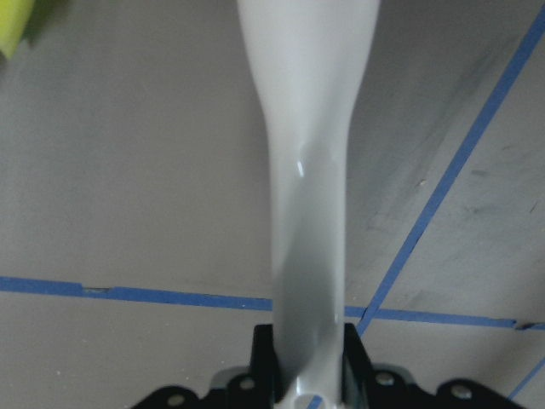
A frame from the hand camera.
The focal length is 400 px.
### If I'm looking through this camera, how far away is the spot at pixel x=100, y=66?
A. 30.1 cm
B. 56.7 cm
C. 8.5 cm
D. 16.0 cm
D

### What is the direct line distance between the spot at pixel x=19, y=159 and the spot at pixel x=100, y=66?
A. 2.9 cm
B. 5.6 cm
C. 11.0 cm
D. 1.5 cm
B

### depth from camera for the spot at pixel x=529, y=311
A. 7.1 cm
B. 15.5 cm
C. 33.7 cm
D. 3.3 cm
C

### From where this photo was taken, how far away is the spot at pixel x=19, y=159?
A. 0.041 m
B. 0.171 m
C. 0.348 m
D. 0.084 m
B

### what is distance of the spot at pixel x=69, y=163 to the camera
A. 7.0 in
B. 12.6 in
A

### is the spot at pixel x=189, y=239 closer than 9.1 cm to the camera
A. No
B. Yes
A

